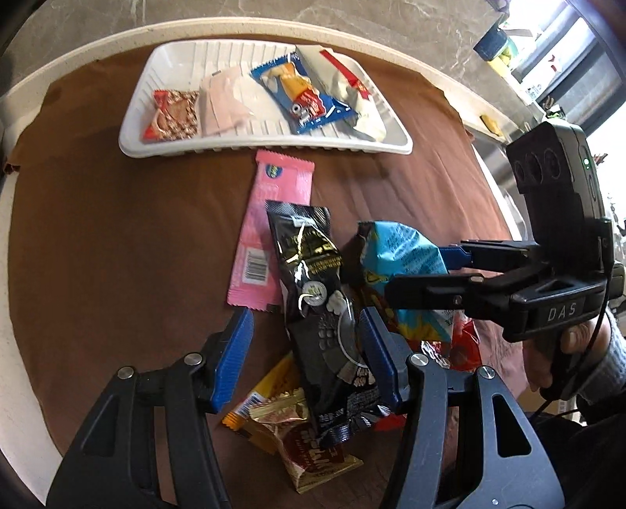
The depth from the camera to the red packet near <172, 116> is 16.0 cm.
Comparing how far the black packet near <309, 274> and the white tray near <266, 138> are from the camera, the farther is the white tray.
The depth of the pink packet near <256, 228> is 16.3 cm.
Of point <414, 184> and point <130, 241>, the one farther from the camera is point <414, 184>.
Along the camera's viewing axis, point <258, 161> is 18.1 cm out.
